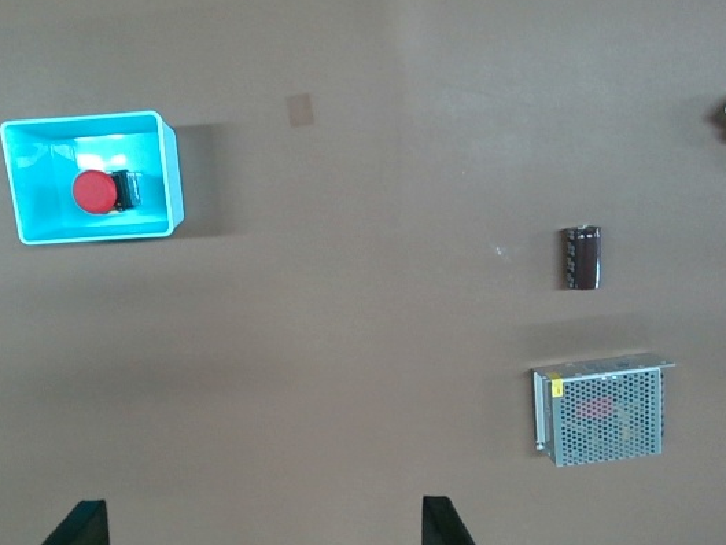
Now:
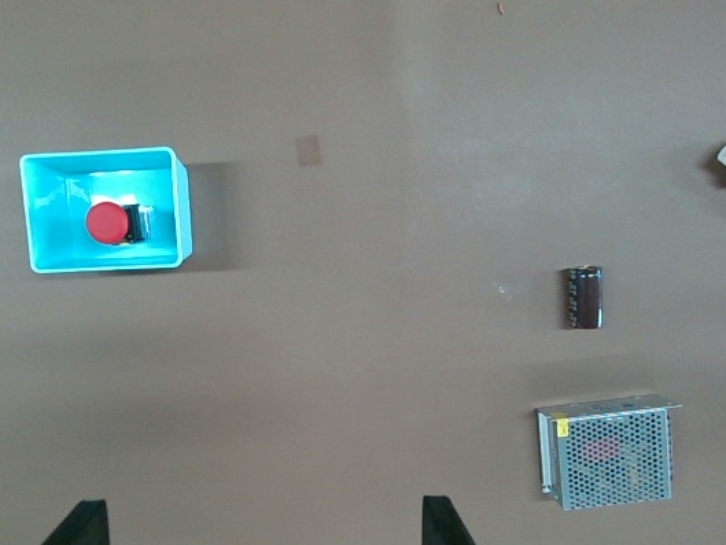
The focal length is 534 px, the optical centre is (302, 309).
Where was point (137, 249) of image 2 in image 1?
[128, 216]
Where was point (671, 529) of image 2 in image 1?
[660, 481]
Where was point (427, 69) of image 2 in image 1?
[424, 19]
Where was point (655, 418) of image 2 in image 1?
[649, 376]
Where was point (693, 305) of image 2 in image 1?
[692, 263]
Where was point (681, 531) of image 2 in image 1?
[669, 483]
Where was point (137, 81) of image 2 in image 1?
[119, 38]
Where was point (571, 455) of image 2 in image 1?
[565, 414]
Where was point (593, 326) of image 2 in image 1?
[590, 286]
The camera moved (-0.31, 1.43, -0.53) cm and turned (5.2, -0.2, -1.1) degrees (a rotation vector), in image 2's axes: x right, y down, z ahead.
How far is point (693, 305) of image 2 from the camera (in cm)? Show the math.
Same point in image 1: (692, 263)
Lens distortion: small
Corrected for the turn = (692, 263) rotated by (-5.2, 0.2, 1.1) degrees = (694, 319)
Disparity in y = 319 − 305 = 14 px
Pixels from centre = 319 − 309 = 10 px
Depth = (focal length × move down − pixels from centre × move ahead) ÷ disparity = (534 × 1.43 − 10 × (-0.53)) ÷ 14 = (763.62 − (-5.3)) ÷ 14 = 768.92 ÷ 14 = 54.9 cm
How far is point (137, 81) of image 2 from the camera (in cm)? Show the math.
Same point in image 1: (119, 38)
Lens distortion: small
Corrected for the turn = (119, 38) rotated by (-5.2, 0.2, 1.1) degrees = (133, 93)
Disparity in y = 93 − 81 = 12 px
Pixels from centre = 93 − 309 = -216 px
Depth = (focal length × move down − pixels from centre × move ahead) ÷ disparity = (534 × 1.43 − (-216) × (-0.53)) ÷ 12 = (763.62 − 114.48) ÷ 12 = 649.14 ÷ 12 = 54.1 cm
